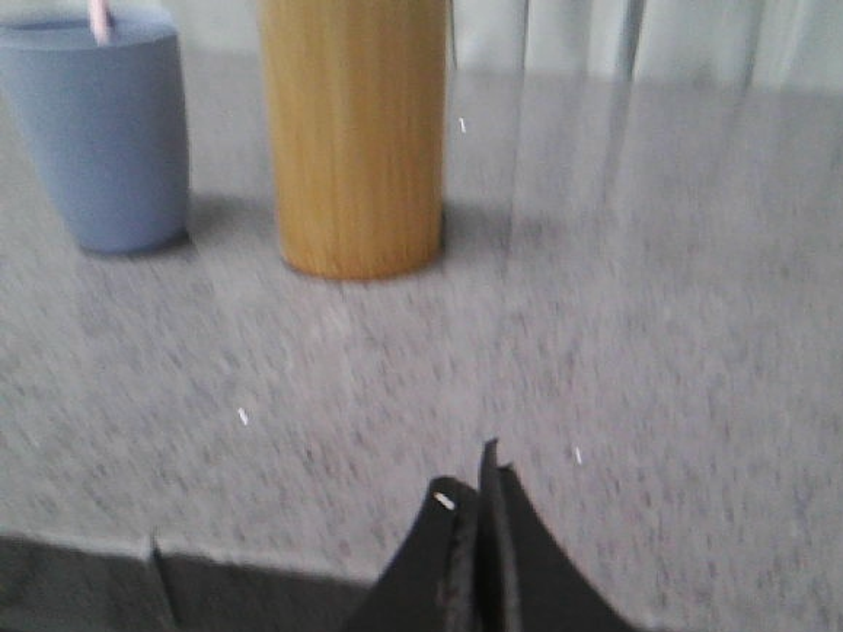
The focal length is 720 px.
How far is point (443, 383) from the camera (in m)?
0.27
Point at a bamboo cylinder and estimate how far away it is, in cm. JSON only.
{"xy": [353, 139], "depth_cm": 29.4}
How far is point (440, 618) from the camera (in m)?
0.07
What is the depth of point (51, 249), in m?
0.35
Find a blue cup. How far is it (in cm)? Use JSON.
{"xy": [101, 139], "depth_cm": 31.0}
